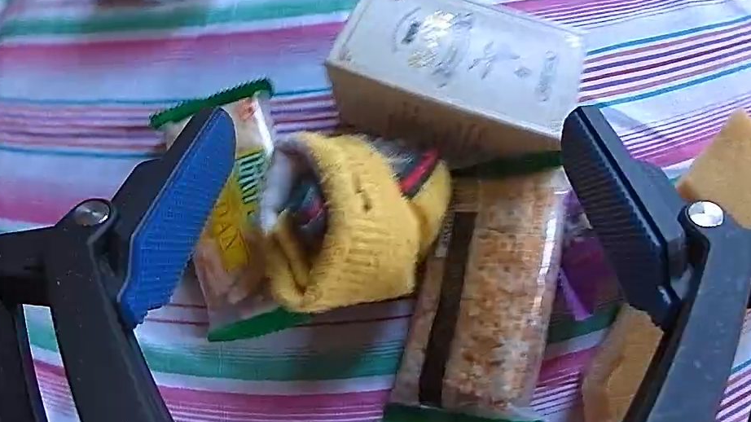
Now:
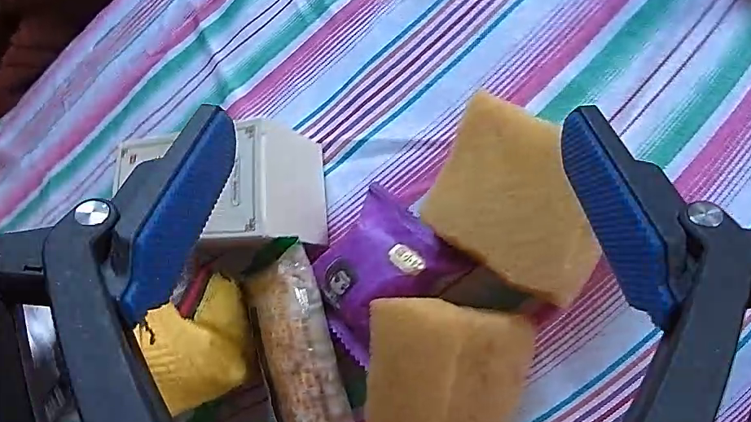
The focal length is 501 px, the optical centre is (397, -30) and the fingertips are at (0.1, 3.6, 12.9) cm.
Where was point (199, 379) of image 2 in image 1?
[392, 271]
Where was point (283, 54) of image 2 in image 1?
out of view
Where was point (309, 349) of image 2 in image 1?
[548, 276]
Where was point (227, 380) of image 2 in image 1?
[404, 286]
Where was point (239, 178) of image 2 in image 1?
[555, 74]
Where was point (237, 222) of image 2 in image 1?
[540, 116]
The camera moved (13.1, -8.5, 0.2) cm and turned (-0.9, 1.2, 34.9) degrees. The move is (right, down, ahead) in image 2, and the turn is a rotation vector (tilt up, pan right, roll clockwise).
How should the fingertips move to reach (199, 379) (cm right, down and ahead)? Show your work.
Match in image 1: (392, 271)
Lens distortion: too large to triangulate
Depth by eye ≈ 14.1 cm
Right of the camera ≈ -8.1 cm
Down from the camera ≈ 16.7 cm
Offset = (right, down, depth) − fingertips = (-8.1, 16.7, 14.1) − (0.1, 3.6, 12.9) = (-8.2, 13.1, 1.2) cm
Would the fingertips close on that exact spot? no
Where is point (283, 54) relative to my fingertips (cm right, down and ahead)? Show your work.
Match in image 1: out of view, so can't triangulate
Depth by eye ≈ 27.1 cm
Right of the camera ≈ -6.3 cm
Down from the camera ≈ 4.7 cm
Offset = (right, down, depth) − fingertips = (-6.3, 4.7, 27.1) − (0.1, 3.6, 12.9) = (-6.4, 1.1, 14.2) cm
Would the fingertips close on that exact spot? no
